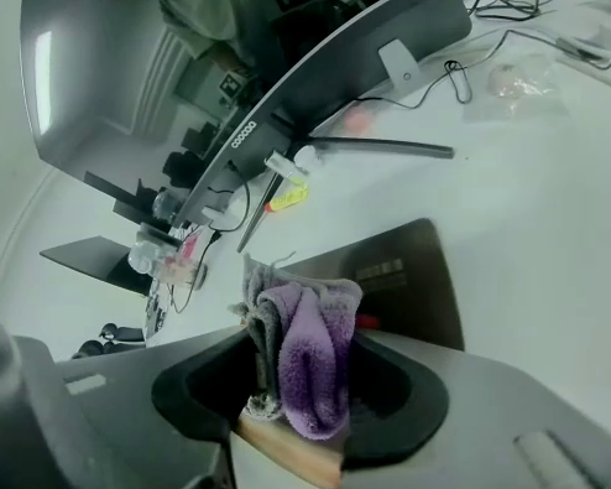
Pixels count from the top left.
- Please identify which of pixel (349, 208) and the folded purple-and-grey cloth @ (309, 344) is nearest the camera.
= folded purple-and-grey cloth @ (309, 344)
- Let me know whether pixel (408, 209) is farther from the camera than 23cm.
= no
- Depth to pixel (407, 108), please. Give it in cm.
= 16.8
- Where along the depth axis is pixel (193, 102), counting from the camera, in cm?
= 14.3
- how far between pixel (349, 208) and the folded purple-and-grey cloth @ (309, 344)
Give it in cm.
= 13.7
